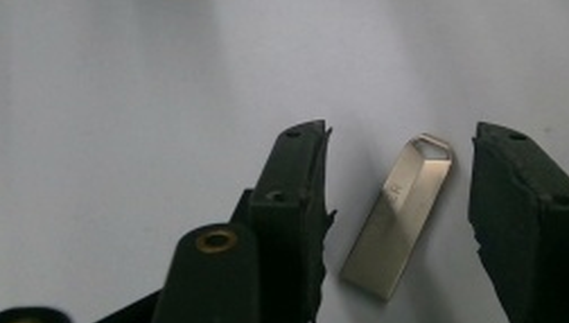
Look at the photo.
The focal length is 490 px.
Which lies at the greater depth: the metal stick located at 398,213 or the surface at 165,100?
The surface at 165,100, by depth.
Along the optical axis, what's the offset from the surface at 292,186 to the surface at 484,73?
About 4.6 cm further away.
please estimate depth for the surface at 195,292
That's 5.9 cm.
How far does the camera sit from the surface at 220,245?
Maybe 6.8 cm.
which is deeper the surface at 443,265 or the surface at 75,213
It's the surface at 75,213.
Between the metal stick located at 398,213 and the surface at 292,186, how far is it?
About 4.5 cm apart.
